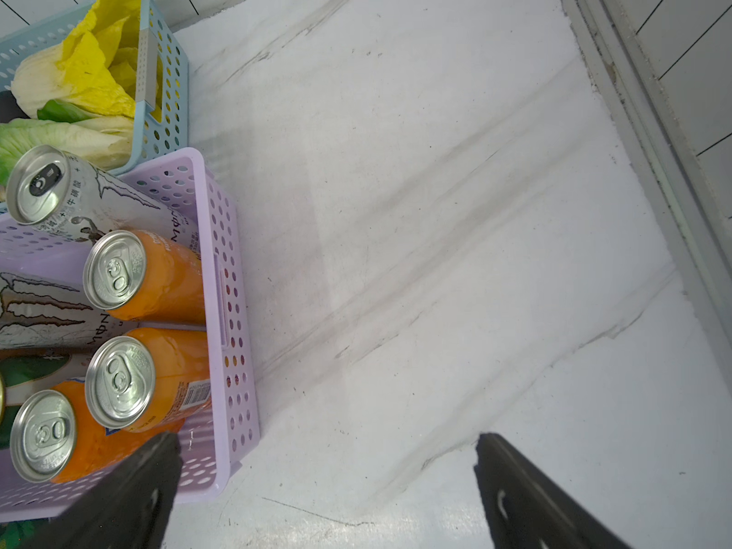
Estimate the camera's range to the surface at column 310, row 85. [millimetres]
Roughly 340 mm from the viewpoint.
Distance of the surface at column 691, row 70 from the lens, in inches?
Close to 12.0 in.
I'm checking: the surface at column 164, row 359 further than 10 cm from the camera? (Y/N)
Y
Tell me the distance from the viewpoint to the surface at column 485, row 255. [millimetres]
285 mm.
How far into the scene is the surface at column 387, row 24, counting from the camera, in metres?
That's 0.343 m.
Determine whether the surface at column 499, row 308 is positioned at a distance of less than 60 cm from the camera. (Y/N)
Y
